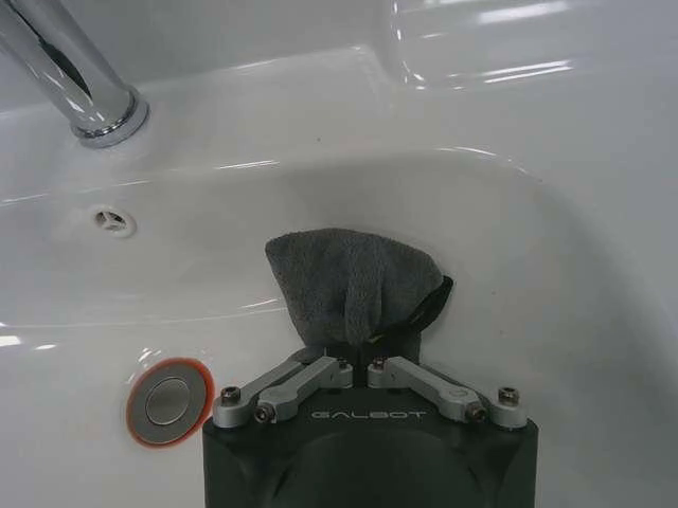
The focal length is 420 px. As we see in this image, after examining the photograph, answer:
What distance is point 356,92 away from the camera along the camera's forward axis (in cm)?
25.5

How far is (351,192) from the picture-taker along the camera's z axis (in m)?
0.24

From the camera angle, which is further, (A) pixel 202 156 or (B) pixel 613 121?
(A) pixel 202 156

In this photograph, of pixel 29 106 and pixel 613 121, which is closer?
pixel 613 121

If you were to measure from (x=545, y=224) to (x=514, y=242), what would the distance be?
0.02 meters

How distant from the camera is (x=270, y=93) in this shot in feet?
0.88

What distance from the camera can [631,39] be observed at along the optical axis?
0.748 feet

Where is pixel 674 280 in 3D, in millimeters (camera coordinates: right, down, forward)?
(139, 10, 168)

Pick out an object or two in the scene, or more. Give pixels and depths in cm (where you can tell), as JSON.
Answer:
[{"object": "round drain", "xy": [167, 400], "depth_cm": 30.7}, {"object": "small dark bunched towel", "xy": [352, 279]}]

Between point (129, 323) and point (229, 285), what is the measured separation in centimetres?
9.1

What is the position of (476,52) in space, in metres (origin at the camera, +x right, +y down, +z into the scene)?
(0.084, -0.120, 0.243)

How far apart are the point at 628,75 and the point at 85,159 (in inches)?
12.86

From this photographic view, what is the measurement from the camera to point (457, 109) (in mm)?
233

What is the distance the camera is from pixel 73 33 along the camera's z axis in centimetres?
22.1

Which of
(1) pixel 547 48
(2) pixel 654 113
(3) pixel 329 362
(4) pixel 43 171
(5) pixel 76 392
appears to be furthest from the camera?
(5) pixel 76 392

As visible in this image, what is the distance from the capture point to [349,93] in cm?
25.6

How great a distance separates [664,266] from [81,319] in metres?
0.37

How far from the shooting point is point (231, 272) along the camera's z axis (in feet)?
0.98
